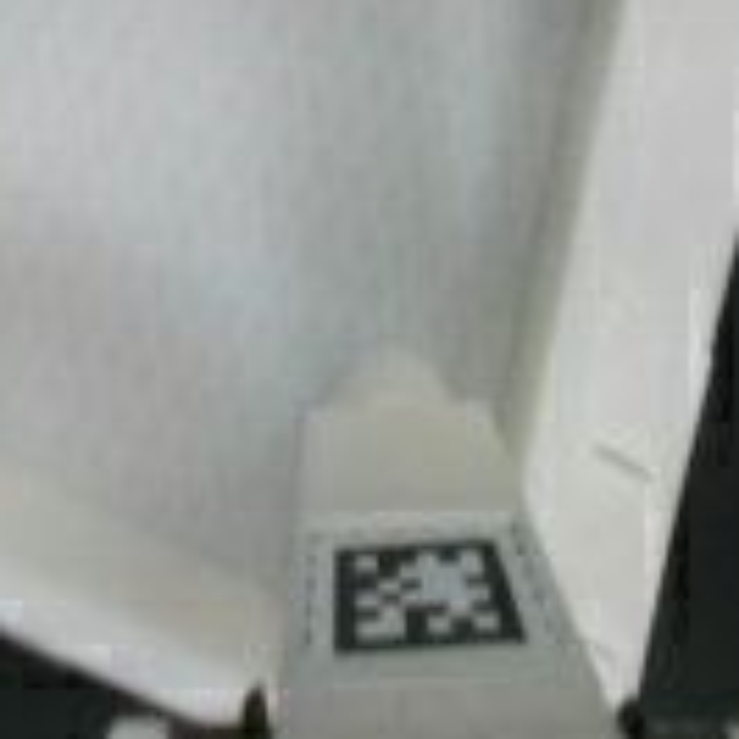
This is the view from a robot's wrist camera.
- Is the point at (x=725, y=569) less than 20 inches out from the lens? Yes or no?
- yes
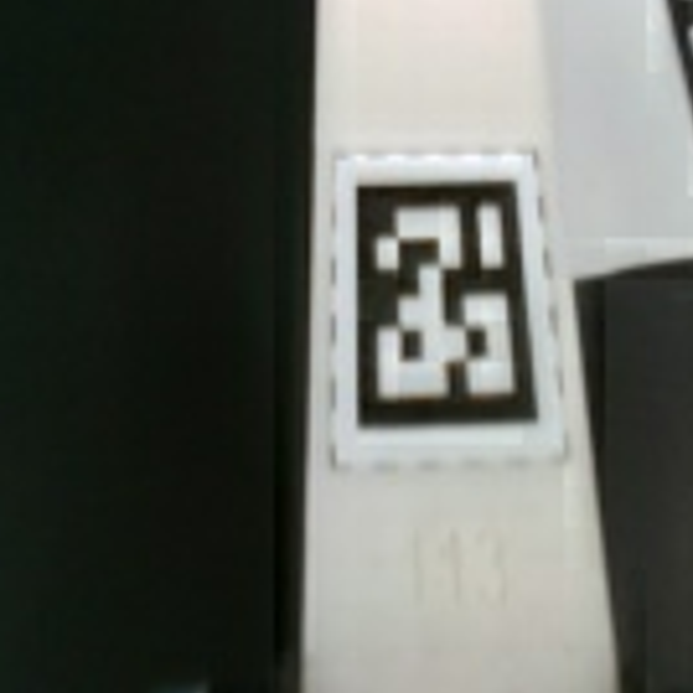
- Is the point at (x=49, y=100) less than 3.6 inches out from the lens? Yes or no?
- no
